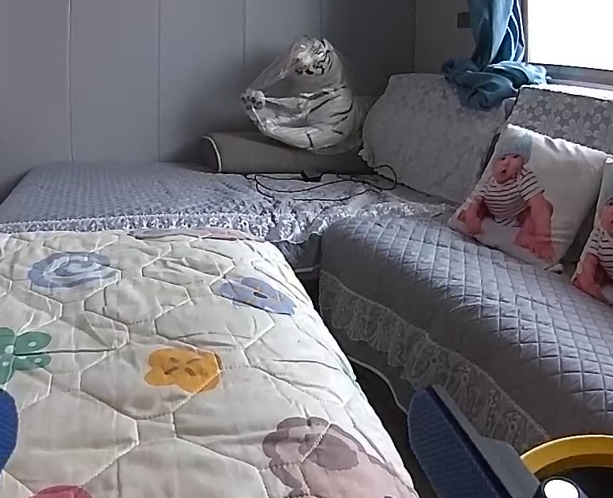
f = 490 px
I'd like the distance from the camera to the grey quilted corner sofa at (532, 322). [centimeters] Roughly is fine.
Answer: Maybe 79 centimeters.
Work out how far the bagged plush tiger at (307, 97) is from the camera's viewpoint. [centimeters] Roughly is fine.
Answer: The depth is 203 centimeters.
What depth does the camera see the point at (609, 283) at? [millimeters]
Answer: The depth is 951 millimeters.
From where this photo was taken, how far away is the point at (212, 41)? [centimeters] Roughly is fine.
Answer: That's 202 centimeters.
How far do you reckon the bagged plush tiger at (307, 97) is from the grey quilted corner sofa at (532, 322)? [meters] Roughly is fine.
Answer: ~1.51 meters
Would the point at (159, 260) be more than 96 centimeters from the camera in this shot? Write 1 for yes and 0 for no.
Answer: 0
